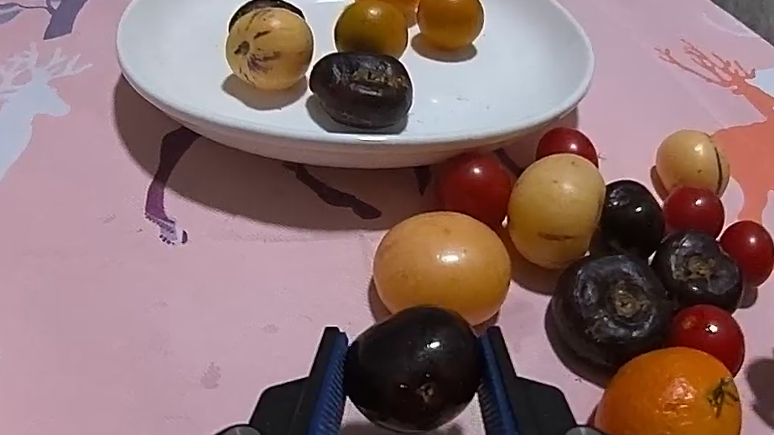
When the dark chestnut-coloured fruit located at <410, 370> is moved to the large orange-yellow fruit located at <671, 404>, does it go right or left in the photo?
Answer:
right
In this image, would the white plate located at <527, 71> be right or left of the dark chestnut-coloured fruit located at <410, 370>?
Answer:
right
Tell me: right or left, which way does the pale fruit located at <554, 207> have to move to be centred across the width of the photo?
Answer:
left
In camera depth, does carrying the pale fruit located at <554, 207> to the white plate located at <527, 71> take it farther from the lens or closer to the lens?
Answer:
farther
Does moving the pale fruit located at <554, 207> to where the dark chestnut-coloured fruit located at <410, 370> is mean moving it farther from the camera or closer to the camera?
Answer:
closer
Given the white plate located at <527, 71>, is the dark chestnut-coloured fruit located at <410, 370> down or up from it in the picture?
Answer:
down
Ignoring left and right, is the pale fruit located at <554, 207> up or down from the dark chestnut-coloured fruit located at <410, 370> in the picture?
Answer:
up
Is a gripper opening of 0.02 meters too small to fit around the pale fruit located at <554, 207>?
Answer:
yep
